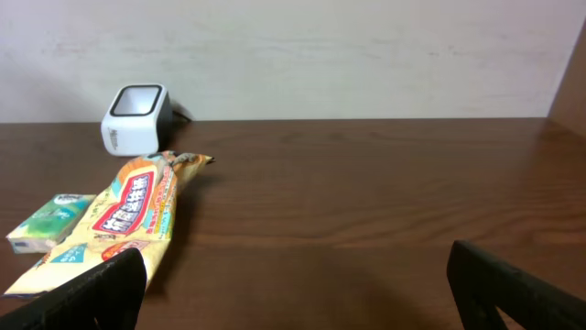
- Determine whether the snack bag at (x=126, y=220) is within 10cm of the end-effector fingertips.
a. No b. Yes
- a
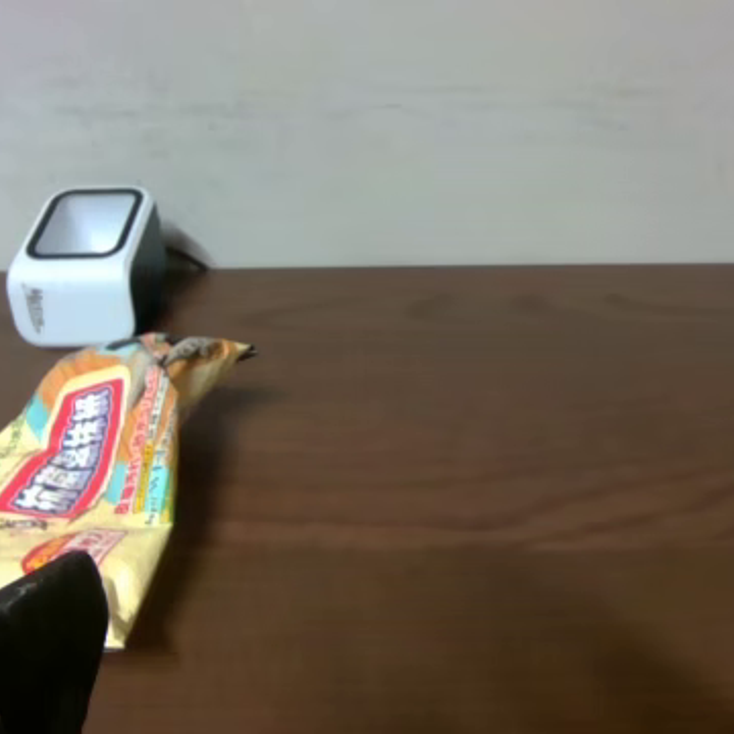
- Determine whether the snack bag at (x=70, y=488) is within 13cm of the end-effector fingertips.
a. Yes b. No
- b
